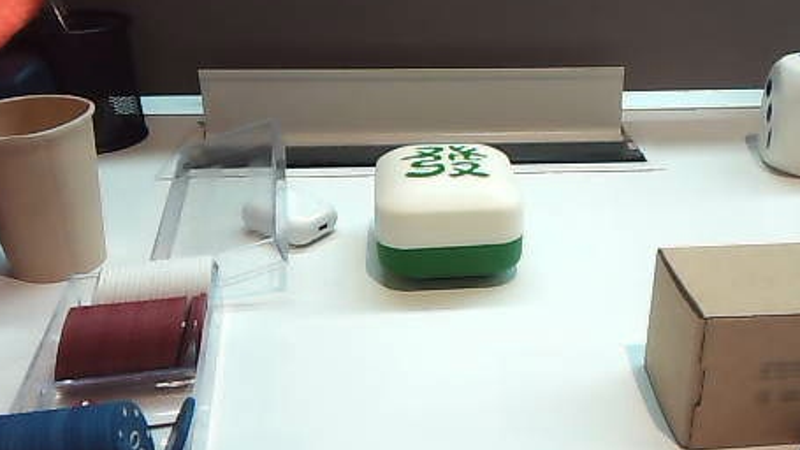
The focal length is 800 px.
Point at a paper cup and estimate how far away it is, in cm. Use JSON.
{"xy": [27, 146], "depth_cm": 42.7}
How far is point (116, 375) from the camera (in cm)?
35.9
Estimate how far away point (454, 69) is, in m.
0.69
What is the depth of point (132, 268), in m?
0.41
